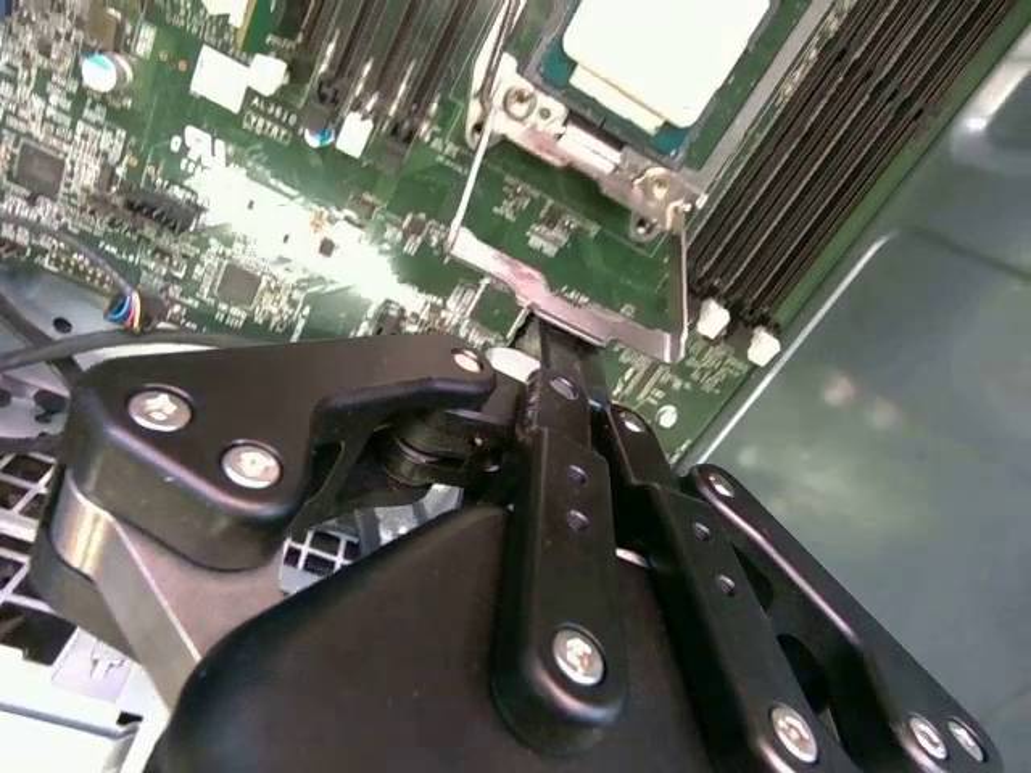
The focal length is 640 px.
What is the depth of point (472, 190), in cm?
18.5
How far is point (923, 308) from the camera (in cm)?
17.0
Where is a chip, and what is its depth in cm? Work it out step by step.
Location: (37, 173)
Edge pixels: (32, 191), (46, 150)
Size in pixels = √((46 − 32)² + (191 − 150)²) = 43 px
True size ≈ 1.2 cm
Depth = focal length × true size ÷ size in pixels = 640 × 1.2 ÷ 43 = 17.9 cm
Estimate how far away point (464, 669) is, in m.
0.06
